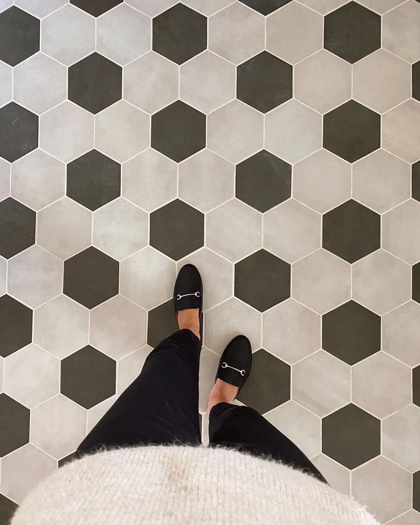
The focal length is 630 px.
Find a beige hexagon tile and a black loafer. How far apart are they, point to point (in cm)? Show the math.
Beige hexagon tile: pixel (381, 384), depth ≈ 195.3 cm
Black loafer: pixel (188, 291), depth ≈ 194.6 cm
Difference across the image ≈ 66.5 cm
Depth difference = 195.3 - 194.6 = 0.7 cm
Straight-line distance = sqrt(difference across the image^2 + depth difference^2) = sqrt(66.5^2 + 0.7^2) = 66.5 cm
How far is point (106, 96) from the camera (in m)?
2.023
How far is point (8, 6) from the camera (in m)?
2.045
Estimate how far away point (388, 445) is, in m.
1.943
